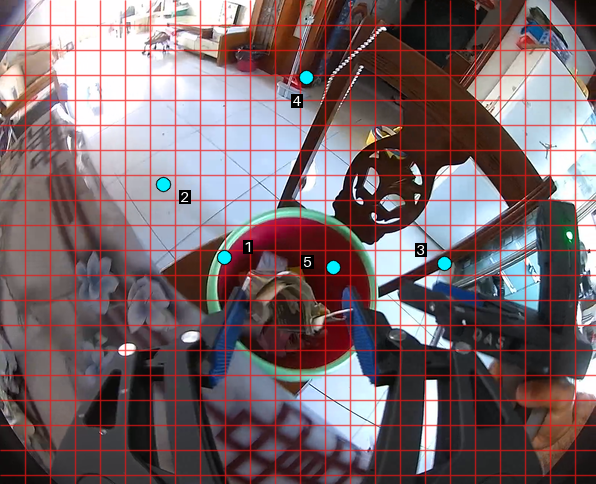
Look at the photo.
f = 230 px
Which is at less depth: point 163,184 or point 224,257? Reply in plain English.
Point 224,257 is the nearer one.
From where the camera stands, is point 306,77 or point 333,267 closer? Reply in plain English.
Point 333,267 is nearer.
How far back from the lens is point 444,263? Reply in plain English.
Point 444,263 sits about 35.8 centimetres away.
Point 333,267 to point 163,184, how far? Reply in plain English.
104.4 centimetres or so.
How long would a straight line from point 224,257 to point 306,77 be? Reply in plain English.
Looks like 205.0 centimetres.
